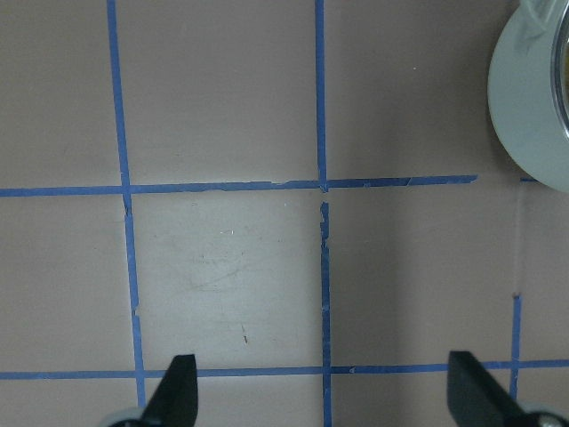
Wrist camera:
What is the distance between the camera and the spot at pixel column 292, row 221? Close to 50.2 cm.
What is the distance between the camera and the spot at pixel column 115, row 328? Close to 52.3 cm.
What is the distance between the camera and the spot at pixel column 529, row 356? Close to 52.2 cm.
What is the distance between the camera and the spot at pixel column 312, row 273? Close to 51.0 cm.
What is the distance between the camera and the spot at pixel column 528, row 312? Close to 51.4 cm.
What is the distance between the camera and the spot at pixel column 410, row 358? Close to 52.4 cm.
